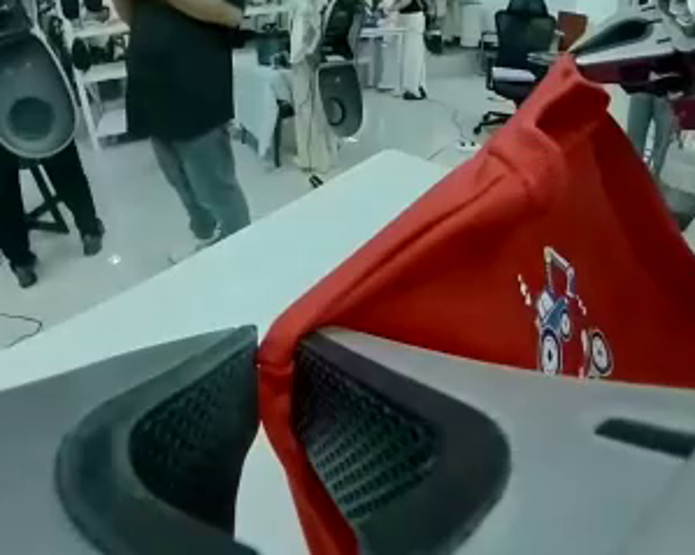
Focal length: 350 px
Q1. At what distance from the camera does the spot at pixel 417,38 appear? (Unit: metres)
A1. 3.117 m.

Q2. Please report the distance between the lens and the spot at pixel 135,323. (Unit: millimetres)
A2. 367 mm.

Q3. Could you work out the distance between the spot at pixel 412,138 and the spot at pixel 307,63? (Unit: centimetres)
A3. 125.7 cm.

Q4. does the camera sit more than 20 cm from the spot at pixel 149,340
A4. Yep.

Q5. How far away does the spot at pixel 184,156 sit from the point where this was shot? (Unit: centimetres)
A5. 98.7 cm.

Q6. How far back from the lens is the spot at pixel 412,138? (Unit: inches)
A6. 105.4 in.

